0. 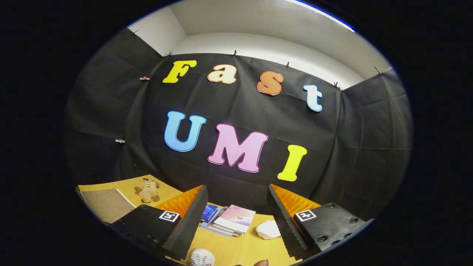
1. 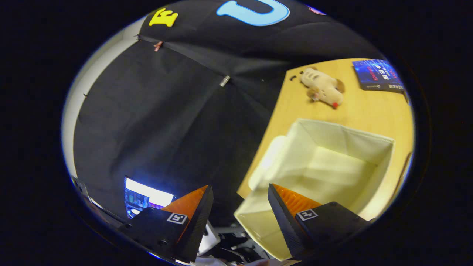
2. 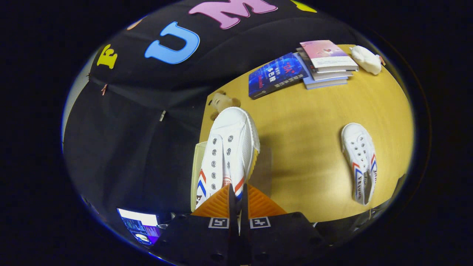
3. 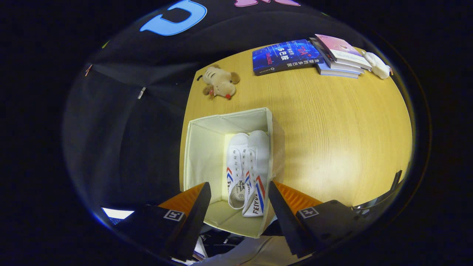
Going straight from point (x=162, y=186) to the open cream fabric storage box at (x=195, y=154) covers 795 millimeters.
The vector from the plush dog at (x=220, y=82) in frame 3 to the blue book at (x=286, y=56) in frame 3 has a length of 285 millimeters.
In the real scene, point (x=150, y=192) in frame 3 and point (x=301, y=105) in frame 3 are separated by 1129 millimeters, point to point.
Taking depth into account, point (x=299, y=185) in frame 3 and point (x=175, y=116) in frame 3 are 1031 millimeters apart.
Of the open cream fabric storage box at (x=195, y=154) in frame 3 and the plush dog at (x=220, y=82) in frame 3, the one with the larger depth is the plush dog.
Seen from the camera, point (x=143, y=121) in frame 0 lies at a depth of 889 millimeters.
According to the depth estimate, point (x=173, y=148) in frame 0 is 845 millimeters from the camera.
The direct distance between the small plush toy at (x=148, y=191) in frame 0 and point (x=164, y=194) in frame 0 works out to 148 millimeters.
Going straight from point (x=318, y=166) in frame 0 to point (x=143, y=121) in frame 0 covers 1603 millimeters.
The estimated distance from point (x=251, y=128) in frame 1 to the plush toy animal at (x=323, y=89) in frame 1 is 669 millimeters.
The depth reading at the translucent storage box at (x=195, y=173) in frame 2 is 393 millimeters.
